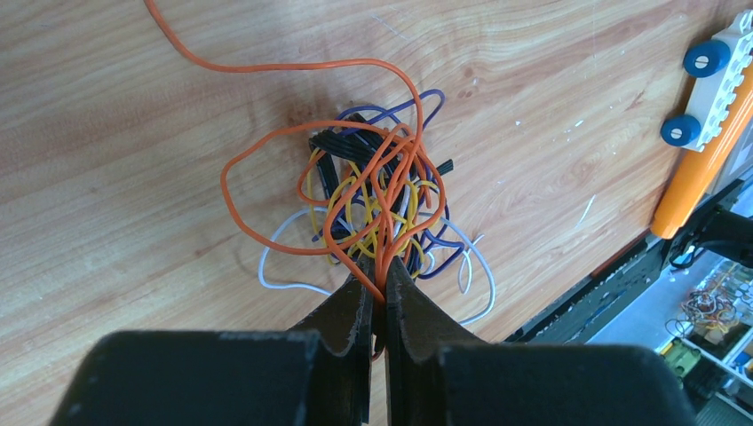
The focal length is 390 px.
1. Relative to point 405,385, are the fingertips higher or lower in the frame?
The fingertips are higher in the frame.
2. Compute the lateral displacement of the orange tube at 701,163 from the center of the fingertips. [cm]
Probably 32.9cm right.
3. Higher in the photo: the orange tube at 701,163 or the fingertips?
The orange tube at 701,163 is higher in the photo.
